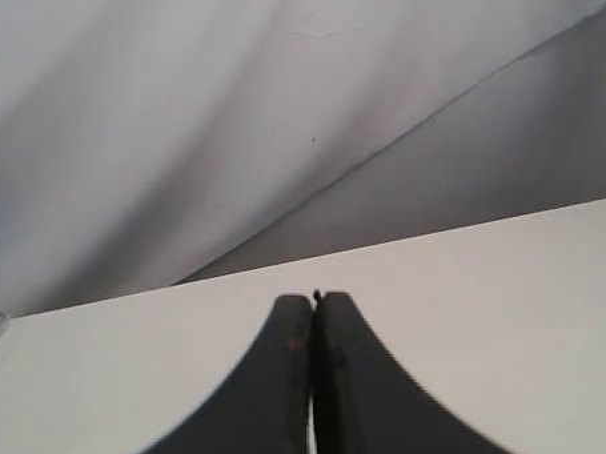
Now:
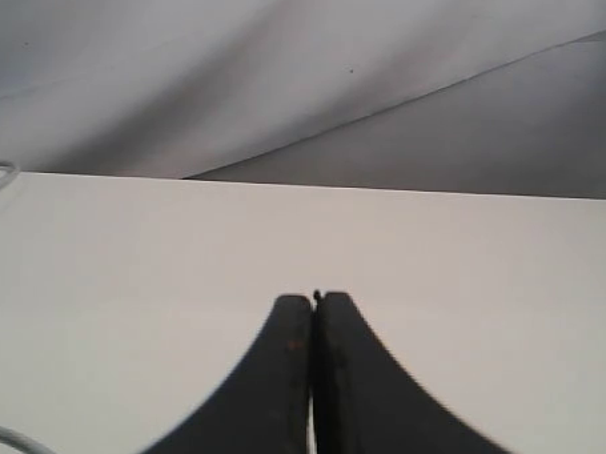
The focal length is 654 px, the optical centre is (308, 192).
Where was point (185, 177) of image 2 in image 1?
[176, 283]
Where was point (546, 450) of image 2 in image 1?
out of view
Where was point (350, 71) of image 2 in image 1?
[312, 140]
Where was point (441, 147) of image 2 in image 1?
[418, 189]
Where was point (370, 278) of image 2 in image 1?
hidden
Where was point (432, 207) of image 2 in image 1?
[416, 252]
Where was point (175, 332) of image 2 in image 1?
hidden
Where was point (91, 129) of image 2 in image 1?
[77, 258]
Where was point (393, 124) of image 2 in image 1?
[366, 179]
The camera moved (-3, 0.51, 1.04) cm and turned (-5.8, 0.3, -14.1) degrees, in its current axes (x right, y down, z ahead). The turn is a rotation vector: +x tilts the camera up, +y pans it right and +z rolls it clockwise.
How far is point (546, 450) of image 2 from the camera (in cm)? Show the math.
Same point in image 1: out of view, so can't triangulate
Depth by eye: about 39.9 cm
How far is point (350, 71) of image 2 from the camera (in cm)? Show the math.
Same point in image 1: (312, 140)
Lens distortion: small
Corrected for the turn = (312, 140) rotated by (5.8, -0.3, 14.1) degrees = (330, 75)
Disparity in x = 330 - 350 = -20 px
Pixels from centre = 330 - 308 = 22 px
Depth = (focal length * move right - pixels from centre * move ahead) / disparity = (654 * (-3) - 22 * 1.04) / (-20) = (-1962 - 22.88) / (-20) = -1984.88 / (-20) = 99.2 cm
